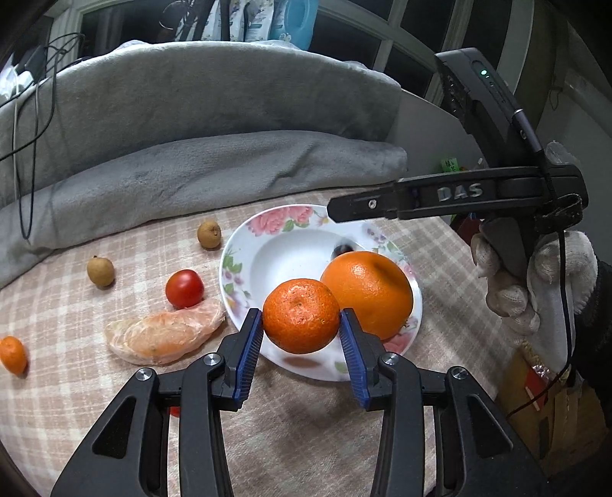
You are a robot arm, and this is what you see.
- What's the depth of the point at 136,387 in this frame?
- 5.5 centimetres
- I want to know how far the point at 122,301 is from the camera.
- 16.2 centimetres
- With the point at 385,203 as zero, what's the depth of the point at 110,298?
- 3.3 centimetres
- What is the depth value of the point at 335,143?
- 32.5 centimetres
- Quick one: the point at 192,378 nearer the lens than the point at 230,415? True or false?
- true
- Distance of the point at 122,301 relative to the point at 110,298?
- 1.5 centimetres
